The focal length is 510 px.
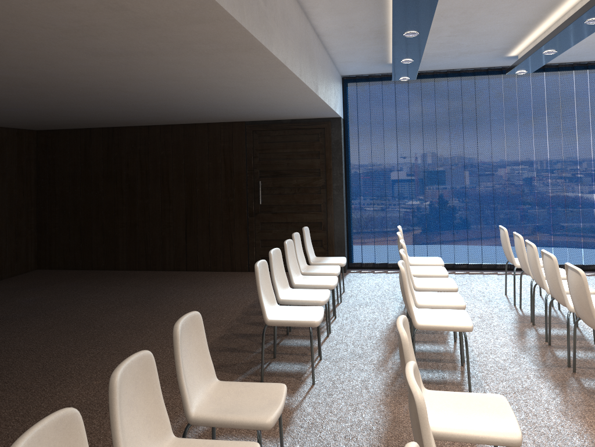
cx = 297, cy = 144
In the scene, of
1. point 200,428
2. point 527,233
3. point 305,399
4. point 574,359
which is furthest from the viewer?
point 527,233

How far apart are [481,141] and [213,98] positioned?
4496 millimetres

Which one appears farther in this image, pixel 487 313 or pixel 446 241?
pixel 446 241

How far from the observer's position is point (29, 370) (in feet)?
14.4

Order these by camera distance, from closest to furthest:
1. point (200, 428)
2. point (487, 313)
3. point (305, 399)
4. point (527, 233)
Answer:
point (200, 428), point (305, 399), point (487, 313), point (527, 233)

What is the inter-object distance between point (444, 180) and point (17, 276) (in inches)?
282

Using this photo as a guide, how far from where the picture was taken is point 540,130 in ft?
25.5

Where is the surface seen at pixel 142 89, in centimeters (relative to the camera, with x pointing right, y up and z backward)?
(-148, 52, -485)

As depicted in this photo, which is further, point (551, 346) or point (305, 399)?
point (551, 346)

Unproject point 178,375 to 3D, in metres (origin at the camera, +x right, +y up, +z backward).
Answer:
(-0.60, -1.16, -2.55)

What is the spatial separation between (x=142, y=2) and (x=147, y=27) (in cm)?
42

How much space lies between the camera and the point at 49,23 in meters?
2.62

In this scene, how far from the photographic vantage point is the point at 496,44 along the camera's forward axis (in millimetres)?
6389

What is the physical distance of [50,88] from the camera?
15.1ft

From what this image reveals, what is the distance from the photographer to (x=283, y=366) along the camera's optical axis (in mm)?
4321

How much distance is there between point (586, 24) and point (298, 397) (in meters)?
4.08

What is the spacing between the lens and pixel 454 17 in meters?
5.16

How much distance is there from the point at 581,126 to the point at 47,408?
7599mm

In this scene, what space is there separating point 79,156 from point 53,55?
607 cm

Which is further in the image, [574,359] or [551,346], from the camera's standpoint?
[551,346]

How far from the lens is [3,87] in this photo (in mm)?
4487

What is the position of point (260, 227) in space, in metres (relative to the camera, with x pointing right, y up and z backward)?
(-0.60, -1.35, -8.34)

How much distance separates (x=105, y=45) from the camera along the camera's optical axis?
3.10m
